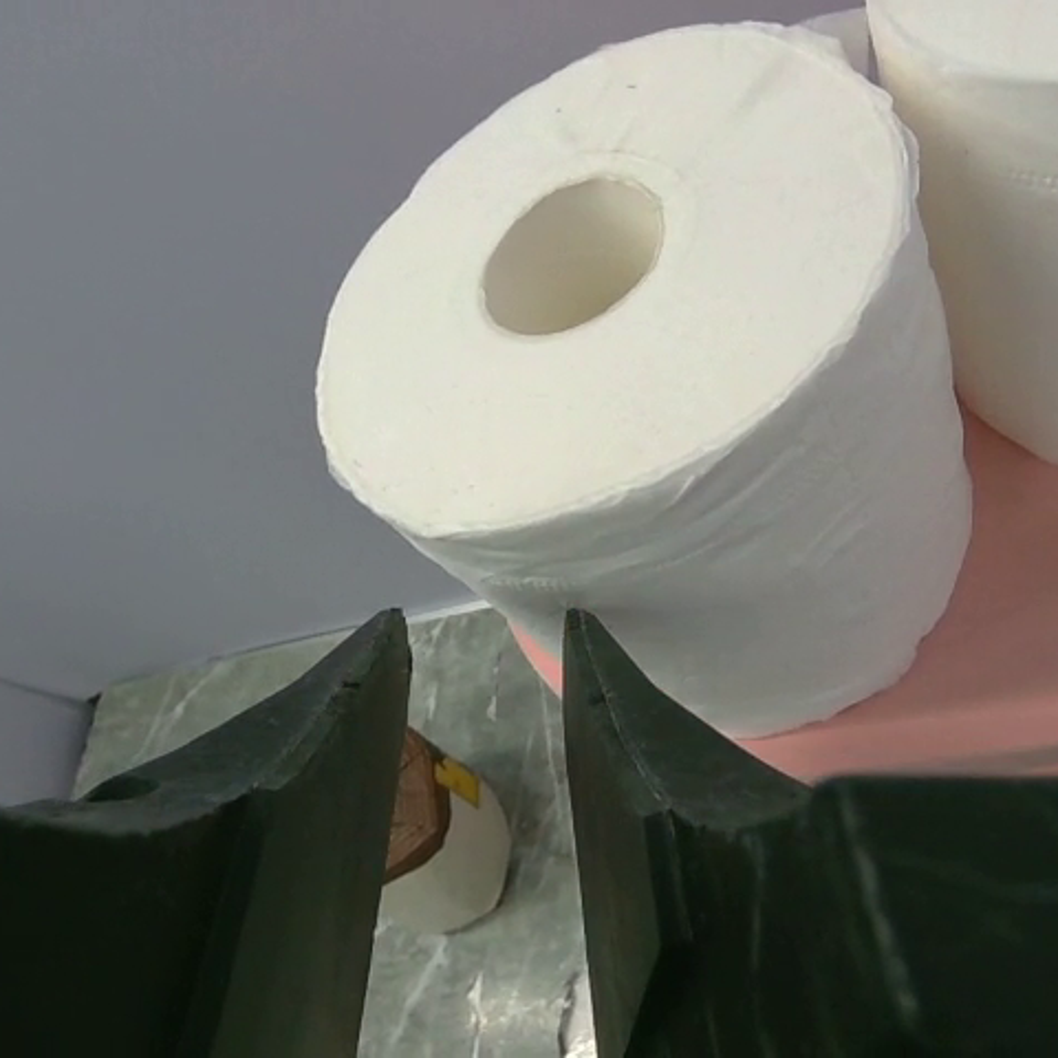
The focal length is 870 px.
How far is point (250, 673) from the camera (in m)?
0.83
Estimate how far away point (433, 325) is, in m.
0.16
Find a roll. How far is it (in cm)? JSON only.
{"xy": [635, 364], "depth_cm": 13.1}
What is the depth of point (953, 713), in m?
0.18
